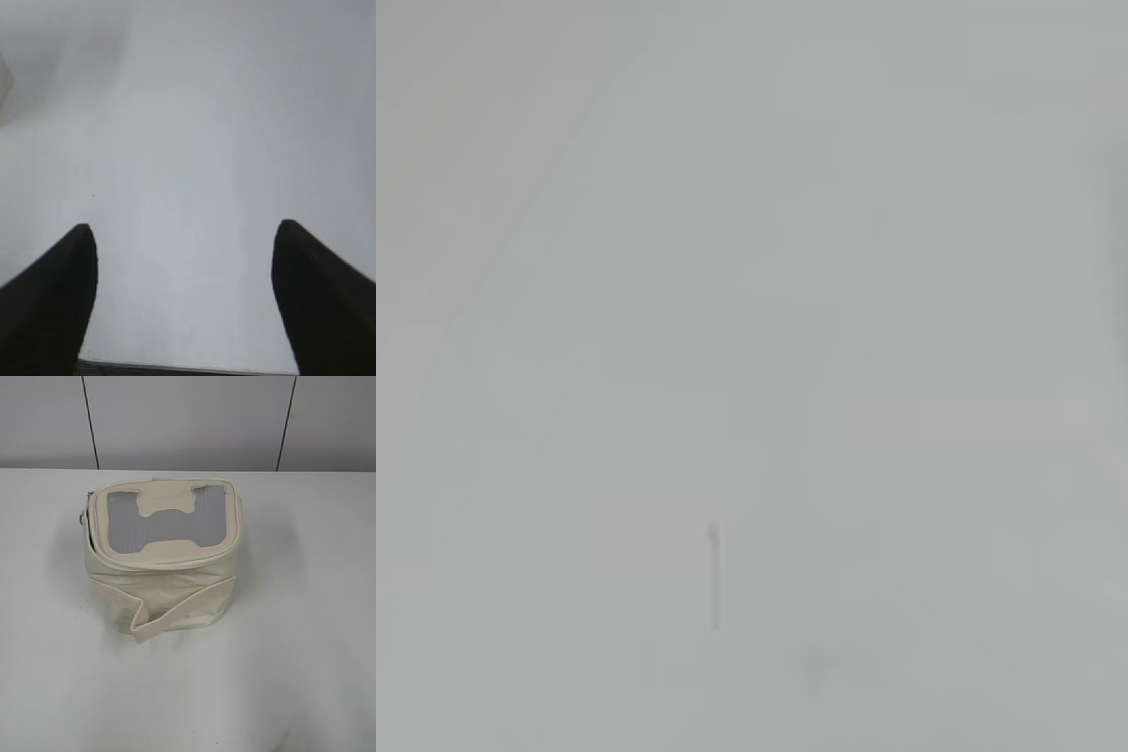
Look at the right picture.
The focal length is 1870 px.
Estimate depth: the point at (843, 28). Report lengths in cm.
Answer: Approximately 67.4 centimetres.
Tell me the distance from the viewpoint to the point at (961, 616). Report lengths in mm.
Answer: Approximately 471 millimetres.
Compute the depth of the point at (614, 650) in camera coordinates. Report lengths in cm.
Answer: Approximately 46.4 centimetres.
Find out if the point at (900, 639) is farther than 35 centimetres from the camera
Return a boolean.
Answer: True
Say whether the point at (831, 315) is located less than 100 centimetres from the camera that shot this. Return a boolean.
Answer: True
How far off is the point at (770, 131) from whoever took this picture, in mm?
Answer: Approximately 627 millimetres.
